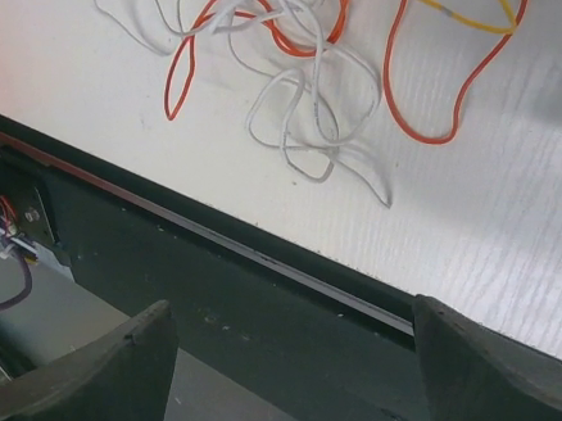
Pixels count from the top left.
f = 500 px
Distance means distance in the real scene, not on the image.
Q1. Give me the direct distance from the spot at [368, 288] to the spot at [187, 329].
A1. 7.4 in

Q2. I'd like the distance from the camera to the spot at [89, 394].
A2. 3.4 in

Q3. Which lies at the greater depth: the spot at [211, 339] or the spot at [189, 148]?
A3. the spot at [211, 339]

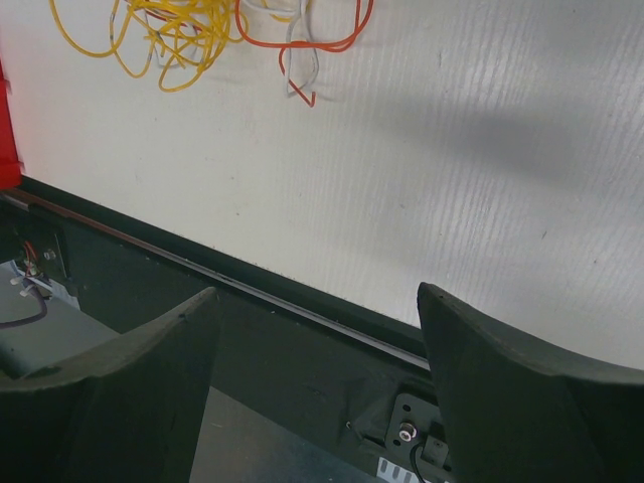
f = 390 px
Q4. Give me the direct distance from the spot at [536, 436] to the spot at [152, 173].
A4. 13.5 in

Q5. I'd like the distance from the camera to the spot at [51, 238].
A5. 17.8 in

Q6. Which lies at the greater depth: the spot at [152, 173] or the spot at [130, 437]?
A6. the spot at [152, 173]

